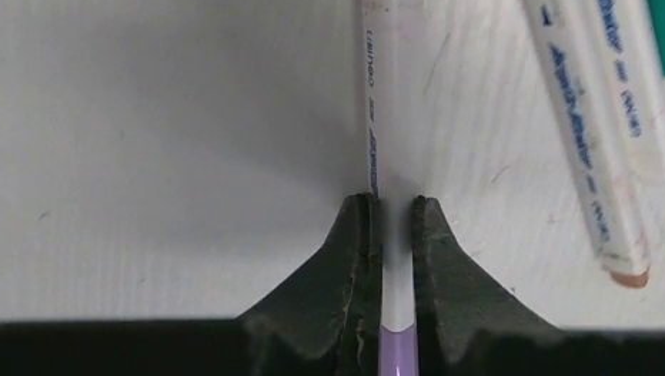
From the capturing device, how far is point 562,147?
0.150 m

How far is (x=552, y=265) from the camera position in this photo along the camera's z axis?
0.542ft

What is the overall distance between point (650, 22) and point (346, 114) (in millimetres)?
73

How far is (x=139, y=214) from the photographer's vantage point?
6.03 inches

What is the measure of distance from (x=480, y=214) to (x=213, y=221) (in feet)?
0.217

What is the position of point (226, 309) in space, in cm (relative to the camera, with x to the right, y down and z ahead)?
(-2.7, 3.1, 16.6)

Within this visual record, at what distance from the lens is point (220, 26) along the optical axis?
134 mm

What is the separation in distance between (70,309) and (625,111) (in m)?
0.144

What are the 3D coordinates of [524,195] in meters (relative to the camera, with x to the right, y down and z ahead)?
(0.049, 0.002, 0.156)

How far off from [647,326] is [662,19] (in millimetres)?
99

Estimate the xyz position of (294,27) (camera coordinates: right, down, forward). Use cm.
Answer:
(-0.8, -3.5, 13.5)

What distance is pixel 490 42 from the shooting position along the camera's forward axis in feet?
0.451

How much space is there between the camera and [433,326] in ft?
0.245

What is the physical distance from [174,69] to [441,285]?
3.15 inches

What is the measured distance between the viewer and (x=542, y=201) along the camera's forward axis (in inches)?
6.15

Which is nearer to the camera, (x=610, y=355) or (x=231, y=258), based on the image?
(x=610, y=355)

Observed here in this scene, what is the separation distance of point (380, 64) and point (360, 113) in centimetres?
1.4

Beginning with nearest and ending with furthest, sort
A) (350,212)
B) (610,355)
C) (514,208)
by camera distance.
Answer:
(610,355)
(350,212)
(514,208)

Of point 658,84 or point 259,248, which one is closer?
point 658,84

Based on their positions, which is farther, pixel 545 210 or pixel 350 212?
pixel 545 210

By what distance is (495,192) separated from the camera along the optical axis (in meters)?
0.155

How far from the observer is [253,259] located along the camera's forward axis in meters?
0.160

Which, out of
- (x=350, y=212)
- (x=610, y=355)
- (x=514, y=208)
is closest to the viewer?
(x=610, y=355)
